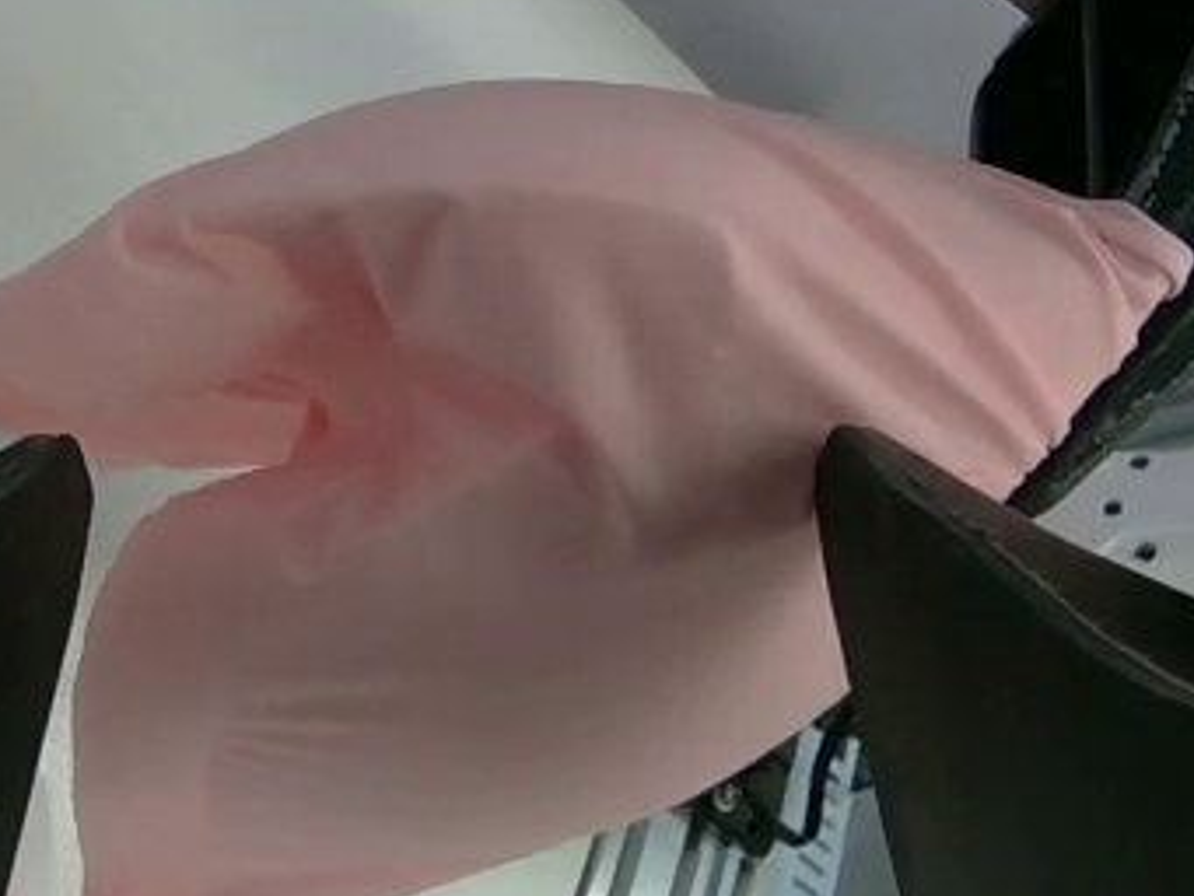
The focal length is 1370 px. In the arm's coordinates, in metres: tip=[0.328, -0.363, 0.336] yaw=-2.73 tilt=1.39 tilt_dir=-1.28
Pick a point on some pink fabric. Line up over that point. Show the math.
Pink fabric: at (533, 341)
Going straight down, the gripper lands at: (357, 514)
Gap right in the image ≈ 0.006 m
Gap up in the image ≈ 0.014 m
Image right, in the arm's axes = (cos(yaw), sin(yaw)) = (cos(-2.73), sin(-2.73)) = (-0.916, -0.400)
Image up, in the arm's axes = (-sin(yaw), cos(yaw)) = (0.400, -0.916)
Move = gap right · image right + gap up · image up = 0.006 · (-0.916, -0.400) + 0.014 · (0.400, -0.916) = (0.000, -0.015) m
Target = tip + move = (0.328, -0.363) + (0.000, -0.015) = (0.328, -0.378) m
Distance to move = √(0.000² + (-0.015)²) = 0.015 m
Lined up already (within 0.02 m)? 0.015 < 0.02, so yes
